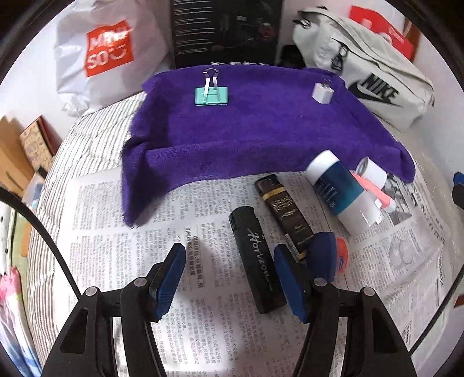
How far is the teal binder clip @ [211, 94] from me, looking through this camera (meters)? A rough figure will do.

It's roughly 0.21 meters from the lens.

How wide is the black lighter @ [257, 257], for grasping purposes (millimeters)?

I'd say 20 millimeters.

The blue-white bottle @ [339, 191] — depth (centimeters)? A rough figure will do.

It's roughly 12 centimeters from the lens.

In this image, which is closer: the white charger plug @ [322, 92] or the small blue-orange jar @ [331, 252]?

The small blue-orange jar is the nearer one.

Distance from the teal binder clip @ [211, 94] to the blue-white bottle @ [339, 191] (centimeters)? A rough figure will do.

Best guess: 20 centimeters.

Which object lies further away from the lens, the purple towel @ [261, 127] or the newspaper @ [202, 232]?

Probably the purple towel.

